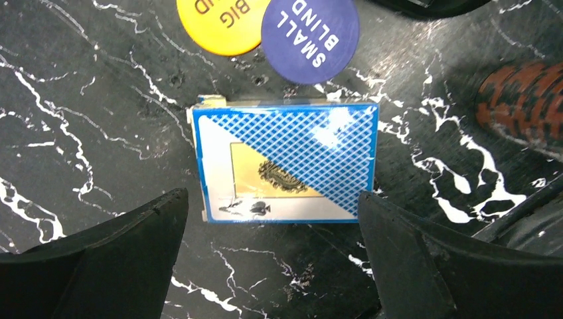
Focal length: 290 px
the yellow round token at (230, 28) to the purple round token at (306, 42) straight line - 3.8 centimetres.
